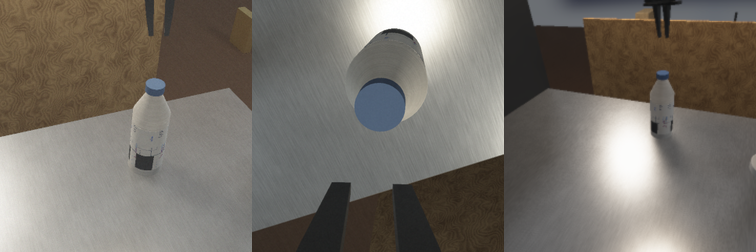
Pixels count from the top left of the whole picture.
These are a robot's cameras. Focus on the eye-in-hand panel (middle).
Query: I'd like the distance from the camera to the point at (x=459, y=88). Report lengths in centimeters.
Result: approximately 36.2 centimeters
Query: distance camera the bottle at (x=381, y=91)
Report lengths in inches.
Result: approximately 7.4 inches
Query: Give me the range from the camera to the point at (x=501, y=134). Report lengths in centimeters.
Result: approximately 37.7 centimeters
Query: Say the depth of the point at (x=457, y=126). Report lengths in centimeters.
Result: approximately 37.8 centimeters
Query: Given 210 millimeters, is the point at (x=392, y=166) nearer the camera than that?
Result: no
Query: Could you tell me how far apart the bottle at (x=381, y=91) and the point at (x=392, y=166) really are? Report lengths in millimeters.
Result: approximately 228 millimeters
